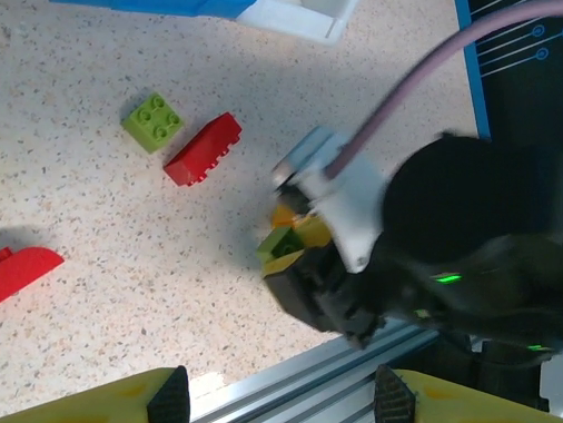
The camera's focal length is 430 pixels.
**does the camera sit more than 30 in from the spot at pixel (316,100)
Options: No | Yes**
No

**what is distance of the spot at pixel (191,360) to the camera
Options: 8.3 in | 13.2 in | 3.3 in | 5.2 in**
13.2 in

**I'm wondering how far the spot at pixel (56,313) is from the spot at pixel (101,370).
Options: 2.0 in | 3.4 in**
2.0 in

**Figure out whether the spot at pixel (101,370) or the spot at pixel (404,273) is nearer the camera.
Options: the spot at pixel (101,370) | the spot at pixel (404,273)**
the spot at pixel (404,273)

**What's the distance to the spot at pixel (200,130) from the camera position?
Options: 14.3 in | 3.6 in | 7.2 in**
14.3 in

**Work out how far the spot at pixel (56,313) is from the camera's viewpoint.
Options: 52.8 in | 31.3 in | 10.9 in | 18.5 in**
10.9 in

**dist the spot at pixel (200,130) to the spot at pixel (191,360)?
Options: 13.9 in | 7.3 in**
7.3 in

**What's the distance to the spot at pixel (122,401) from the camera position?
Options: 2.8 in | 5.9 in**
2.8 in

